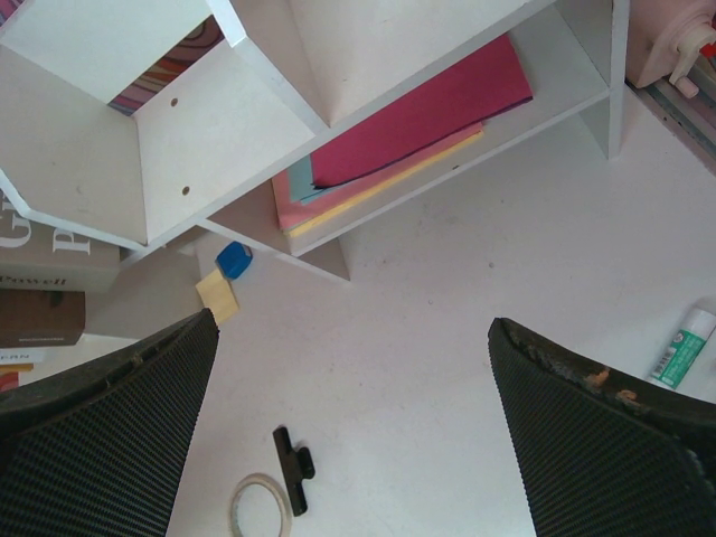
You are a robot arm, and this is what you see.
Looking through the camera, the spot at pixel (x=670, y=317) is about 15 inches away.
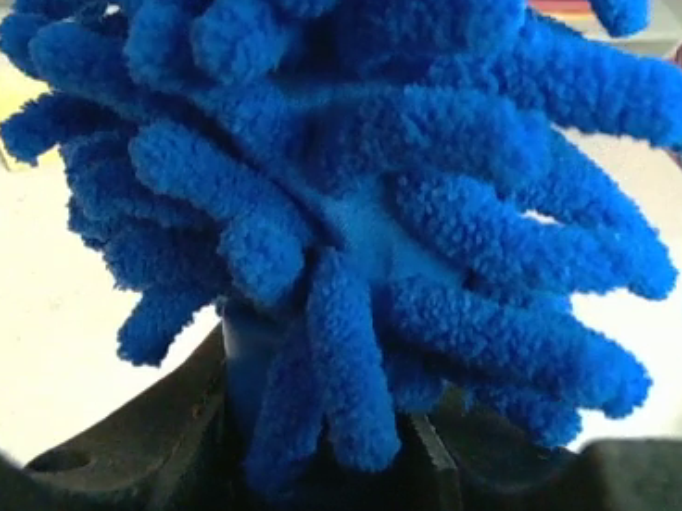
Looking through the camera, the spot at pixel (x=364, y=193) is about 3 inches away.
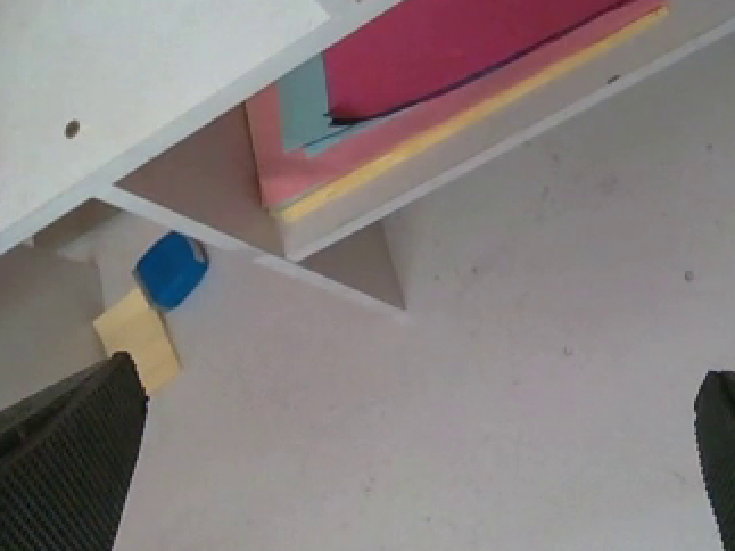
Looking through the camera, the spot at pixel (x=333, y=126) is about 17 inches away.
